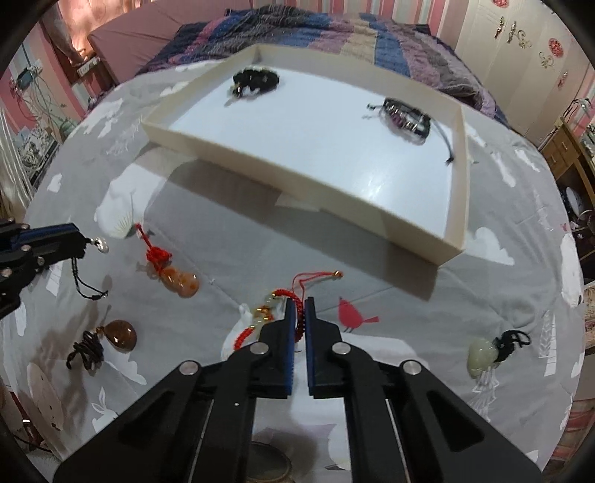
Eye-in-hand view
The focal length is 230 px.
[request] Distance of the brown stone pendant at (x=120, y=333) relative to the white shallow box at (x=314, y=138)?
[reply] approx 9.7 inches
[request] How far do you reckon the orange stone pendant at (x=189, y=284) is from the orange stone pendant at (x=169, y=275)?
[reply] The distance is about 0.7 inches.
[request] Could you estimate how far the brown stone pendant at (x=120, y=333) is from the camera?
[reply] 5.1 inches, roughly.
